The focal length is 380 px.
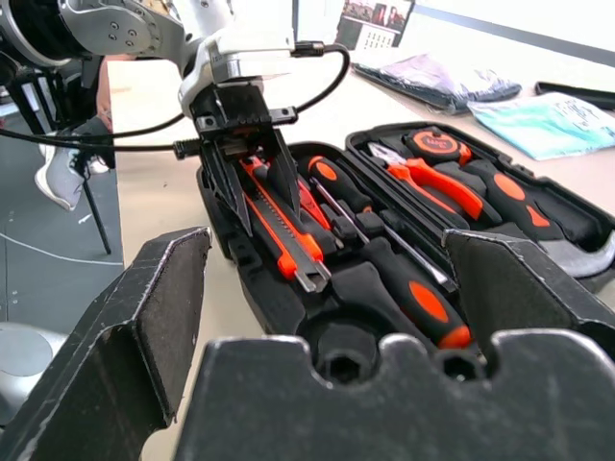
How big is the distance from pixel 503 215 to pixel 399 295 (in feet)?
0.459

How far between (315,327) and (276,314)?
0.025 meters

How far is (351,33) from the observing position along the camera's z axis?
1.098m

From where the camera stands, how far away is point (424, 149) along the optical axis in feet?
1.267

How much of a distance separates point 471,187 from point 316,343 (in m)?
0.210

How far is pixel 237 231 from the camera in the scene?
26.6 centimetres

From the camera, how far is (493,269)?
7.9 centimetres

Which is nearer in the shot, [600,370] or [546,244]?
[600,370]

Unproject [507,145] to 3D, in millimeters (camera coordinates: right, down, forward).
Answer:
(265, -108, 483)

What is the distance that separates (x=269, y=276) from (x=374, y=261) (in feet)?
0.236

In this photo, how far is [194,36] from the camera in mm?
277

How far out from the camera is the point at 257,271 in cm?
24.1

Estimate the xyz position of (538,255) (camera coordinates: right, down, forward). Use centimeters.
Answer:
(4.5, 0.5, 7.1)

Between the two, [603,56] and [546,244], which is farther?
[603,56]

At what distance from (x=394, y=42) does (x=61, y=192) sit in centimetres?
90.1

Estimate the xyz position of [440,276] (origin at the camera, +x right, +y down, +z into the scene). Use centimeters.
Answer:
(9.4, 3.1, 25.6)

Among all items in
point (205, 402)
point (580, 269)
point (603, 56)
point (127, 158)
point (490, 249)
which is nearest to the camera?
point (205, 402)

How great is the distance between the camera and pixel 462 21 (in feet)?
2.949

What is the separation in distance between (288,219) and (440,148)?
0.685ft

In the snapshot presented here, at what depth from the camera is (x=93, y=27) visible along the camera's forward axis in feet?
0.938

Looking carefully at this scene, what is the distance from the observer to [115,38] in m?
0.294

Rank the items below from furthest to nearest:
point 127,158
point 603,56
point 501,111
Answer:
point 603,56
point 501,111
point 127,158

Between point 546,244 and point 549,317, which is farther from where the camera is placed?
point 546,244
